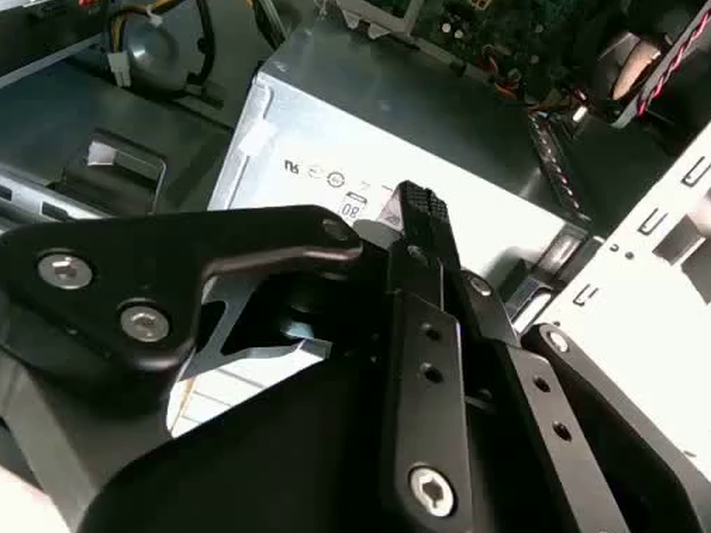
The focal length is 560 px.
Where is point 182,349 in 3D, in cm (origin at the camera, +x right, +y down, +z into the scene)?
(-2.2, 1.1, 7.3)

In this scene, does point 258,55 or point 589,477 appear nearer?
point 589,477

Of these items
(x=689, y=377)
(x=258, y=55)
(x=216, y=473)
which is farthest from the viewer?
(x=689, y=377)

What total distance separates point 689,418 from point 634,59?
1.322 feet

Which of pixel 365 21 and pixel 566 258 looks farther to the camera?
pixel 365 21

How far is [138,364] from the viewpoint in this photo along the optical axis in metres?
0.07

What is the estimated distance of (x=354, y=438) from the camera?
0.08 meters

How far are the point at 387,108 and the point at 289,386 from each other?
16.0cm

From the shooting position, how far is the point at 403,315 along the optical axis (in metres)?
0.09

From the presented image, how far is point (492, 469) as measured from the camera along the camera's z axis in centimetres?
8.0

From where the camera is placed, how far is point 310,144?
0.20 metres

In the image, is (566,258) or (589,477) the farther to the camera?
(566,258)

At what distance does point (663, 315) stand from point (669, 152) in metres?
0.28

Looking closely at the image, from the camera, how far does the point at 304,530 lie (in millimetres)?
62

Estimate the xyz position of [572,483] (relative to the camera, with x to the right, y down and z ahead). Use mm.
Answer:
(28, 28, 71)

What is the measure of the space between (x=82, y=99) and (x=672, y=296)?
422mm

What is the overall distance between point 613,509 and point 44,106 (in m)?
0.30

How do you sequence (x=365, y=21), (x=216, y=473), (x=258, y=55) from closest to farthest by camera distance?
(x=216, y=473)
(x=365, y=21)
(x=258, y=55)

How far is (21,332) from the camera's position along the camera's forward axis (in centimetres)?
6.9

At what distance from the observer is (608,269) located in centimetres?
20.4

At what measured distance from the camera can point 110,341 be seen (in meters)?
0.07

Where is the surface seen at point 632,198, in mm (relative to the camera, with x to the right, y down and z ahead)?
(109, -26, 212)

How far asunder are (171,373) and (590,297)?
18.2 cm
